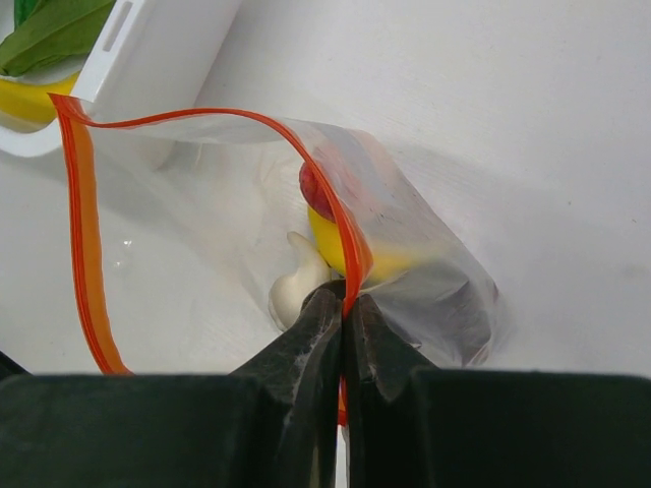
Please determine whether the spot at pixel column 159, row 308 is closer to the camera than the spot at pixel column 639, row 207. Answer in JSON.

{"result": false}

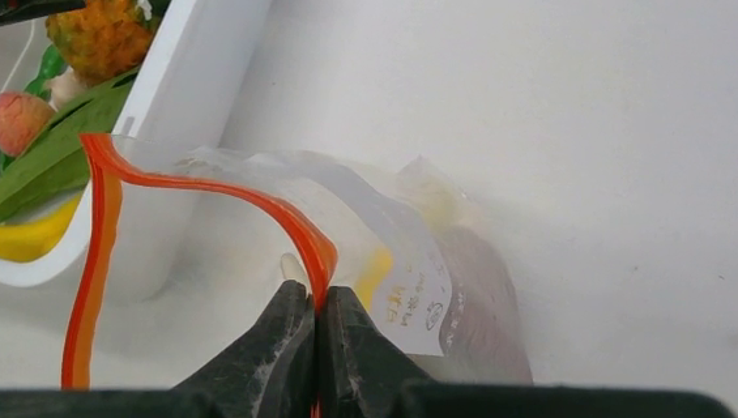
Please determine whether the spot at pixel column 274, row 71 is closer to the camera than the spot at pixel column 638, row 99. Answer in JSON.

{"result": false}

